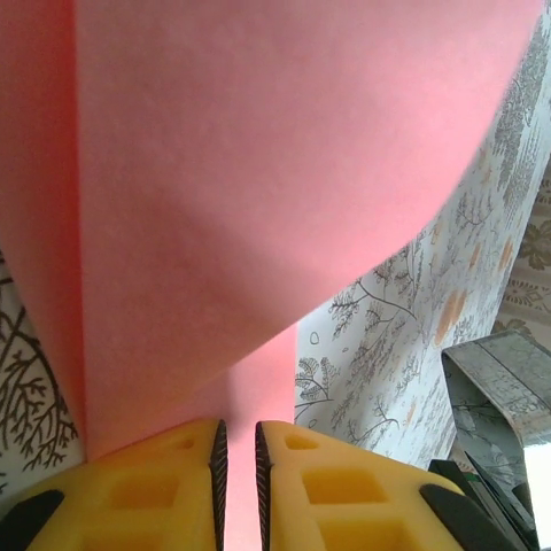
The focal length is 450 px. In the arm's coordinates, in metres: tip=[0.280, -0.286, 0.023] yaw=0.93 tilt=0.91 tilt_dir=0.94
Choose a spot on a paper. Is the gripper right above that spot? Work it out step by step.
Paper: pixel (263, 172)
Spot straight below the gripper: (224, 430)
Error right in the image ≈ 0.009 m
Error up in the image ≈ 0.054 m
Image right, in the arm's axes = (cos(yaw), sin(yaw)) = (cos(0.93), sin(0.93)) = (0.598, 0.802)
Image up, in the arm's axes = (-sin(yaw), cos(yaw)) = (-0.802, 0.598)
Move = error right * image right + error up * image up = 0.009 * (0.598, 0.802) + 0.054 * (-0.802, 0.598) = (-0.038, 0.040) m
Goal = tip + move = (0.280, -0.286) + (-0.038, 0.040) = (0.242, -0.246) m
Length of the move = sqrt((-0.038)^2 + 0.040^2) = 0.055 m
Lined up (within 0.02 m)? 0.055 >= 0.02, so no
